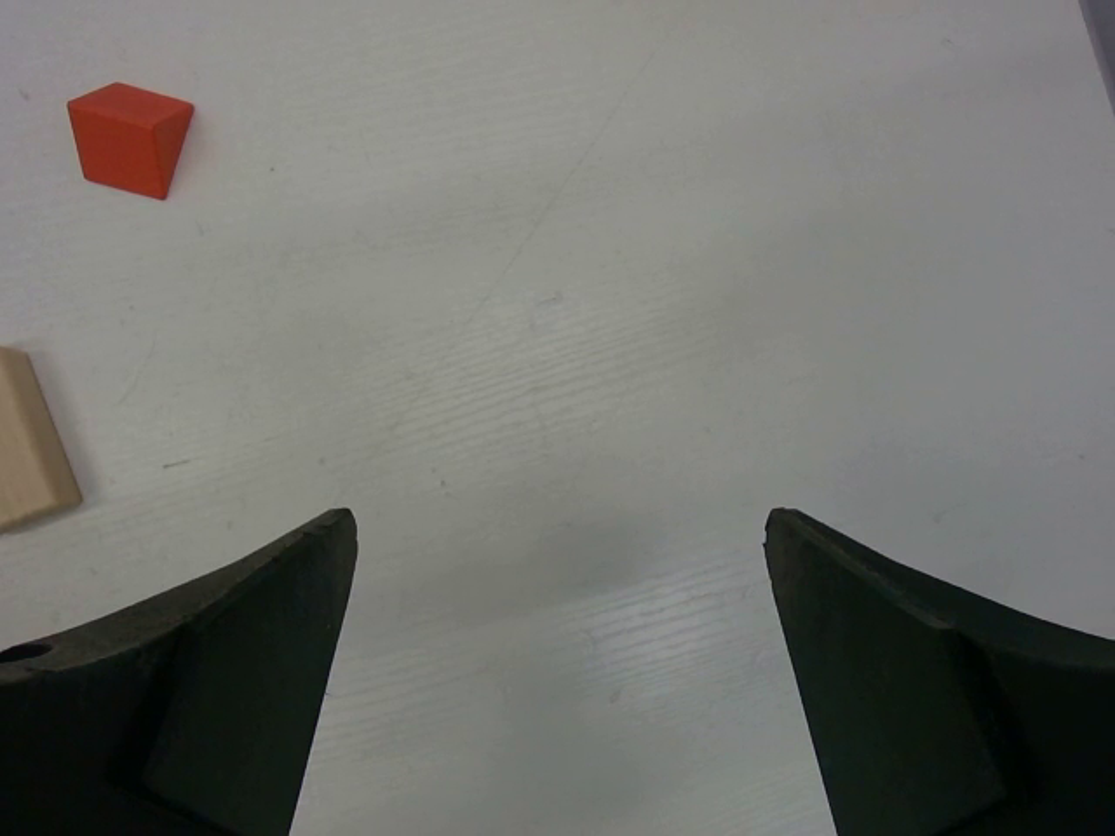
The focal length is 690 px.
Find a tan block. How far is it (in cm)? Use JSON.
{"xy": [37, 478], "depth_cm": 22.4}
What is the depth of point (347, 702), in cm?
24.0
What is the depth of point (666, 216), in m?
0.256
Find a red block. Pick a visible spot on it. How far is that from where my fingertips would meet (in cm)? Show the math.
Where the fingertips would meet: pixel (565, 511), depth ≈ 14.9 cm
Red block: pixel (129, 129), depth ≈ 23.0 cm
Forward = object depth - fingertip depth = 23.0 - 14.9 = 8.1 cm
Right of the fingertips ≈ -14.9 cm
Down from the fingertips ≈ -12.0 cm
Straight-line distance = √(forward² + right² + down²) = √(8.1² + (-14.9)² + (-12.0)²) = 20.8 cm
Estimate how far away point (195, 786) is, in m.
0.085
